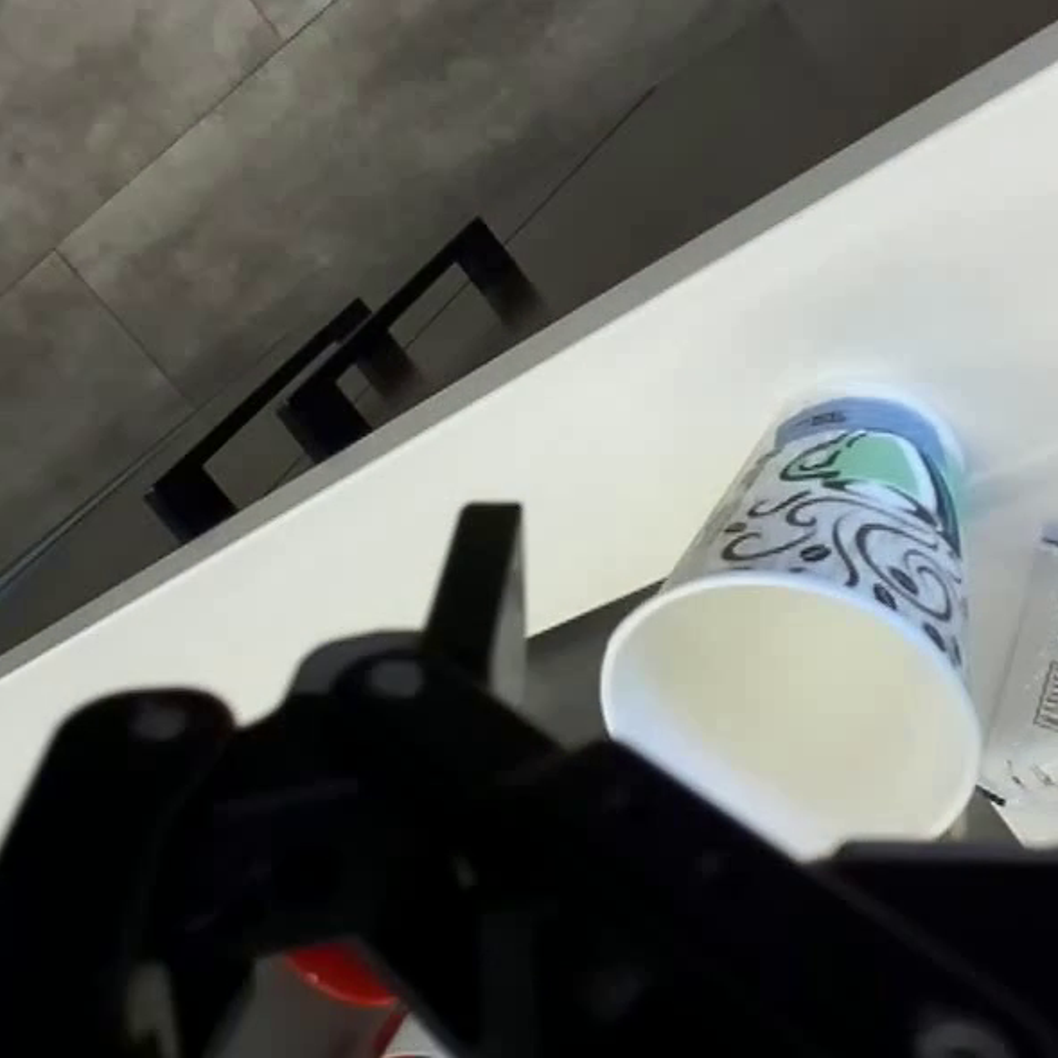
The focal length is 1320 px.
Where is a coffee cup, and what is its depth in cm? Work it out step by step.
Position in the image: (832, 617)
Edge pixels: (612, 639), (966, 617)
Apparent span = √((966 − 612)² + (639 − 617)²) = 355 px
Real span ≈ 8.0 cm
Distance = focal length × real span / apparent span = 1320 × 8.0 / 355 = 29.7 cm
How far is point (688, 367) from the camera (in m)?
0.39
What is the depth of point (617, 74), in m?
1.23
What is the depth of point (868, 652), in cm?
29.4
